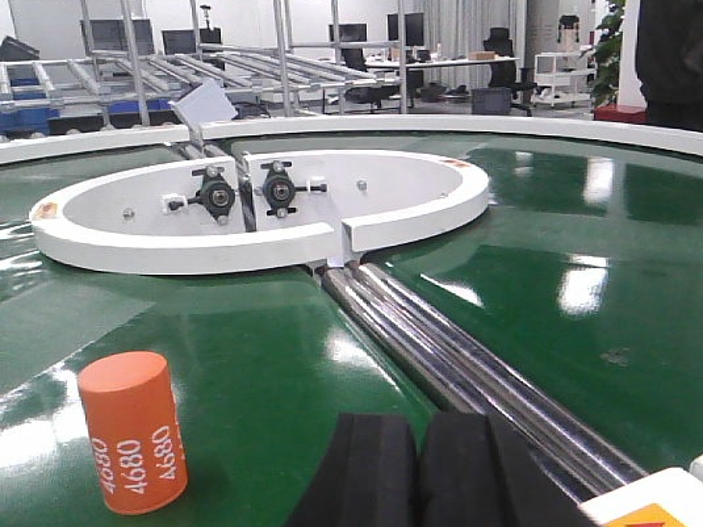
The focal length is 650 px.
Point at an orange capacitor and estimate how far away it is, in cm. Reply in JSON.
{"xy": [133, 431], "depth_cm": 33.5}
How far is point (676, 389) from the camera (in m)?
0.458
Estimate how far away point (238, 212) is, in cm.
115.7
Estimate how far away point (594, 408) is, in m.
0.440
